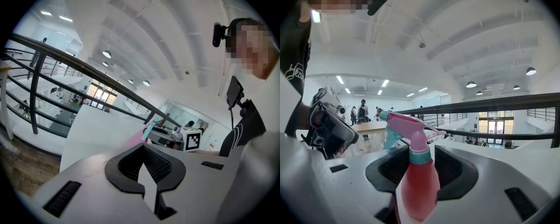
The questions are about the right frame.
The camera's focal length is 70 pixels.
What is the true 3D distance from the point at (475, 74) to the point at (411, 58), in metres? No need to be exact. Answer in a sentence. The Euclidean distance from the point at (475, 74) to the point at (411, 58) measures 4.6 m.
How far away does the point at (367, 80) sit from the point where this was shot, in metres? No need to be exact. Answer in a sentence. Measured from the camera, the point at (367, 80) is 4.7 m away.
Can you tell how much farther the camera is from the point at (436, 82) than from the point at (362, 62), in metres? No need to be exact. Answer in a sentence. How much farther the point at (436, 82) is than the point at (362, 62) from the camera: 2.2 m.
